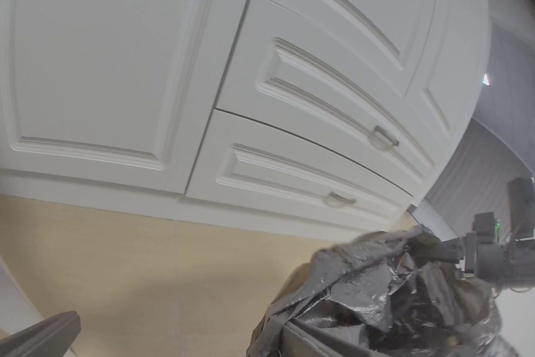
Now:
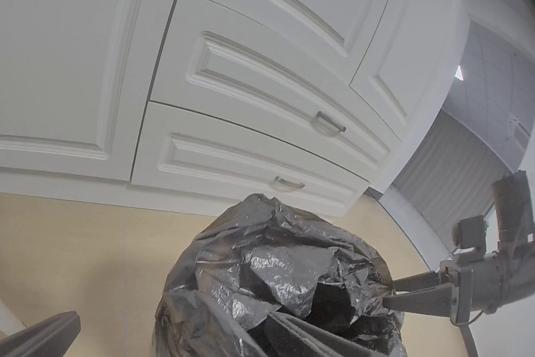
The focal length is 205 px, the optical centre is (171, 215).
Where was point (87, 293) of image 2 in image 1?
[140, 314]
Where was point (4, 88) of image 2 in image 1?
[54, 87]
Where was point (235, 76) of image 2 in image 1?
[303, 87]
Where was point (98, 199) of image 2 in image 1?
[147, 211]
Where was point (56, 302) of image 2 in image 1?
[107, 324]
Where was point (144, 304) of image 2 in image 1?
[201, 327]
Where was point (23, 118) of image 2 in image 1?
[74, 122]
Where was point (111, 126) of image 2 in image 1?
[171, 134]
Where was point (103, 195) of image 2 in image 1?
[153, 207]
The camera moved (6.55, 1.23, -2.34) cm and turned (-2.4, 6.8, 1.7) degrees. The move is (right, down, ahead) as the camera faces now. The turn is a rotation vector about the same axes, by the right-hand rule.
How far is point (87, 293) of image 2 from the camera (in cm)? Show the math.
In image 1: (140, 314)
Lens distortion: too large to triangulate
Estimated depth ≈ 33.0 cm
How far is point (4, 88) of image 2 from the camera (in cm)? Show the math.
In image 1: (54, 87)
Lens distortion: too large to triangulate
Estimated depth ≈ 25.4 cm
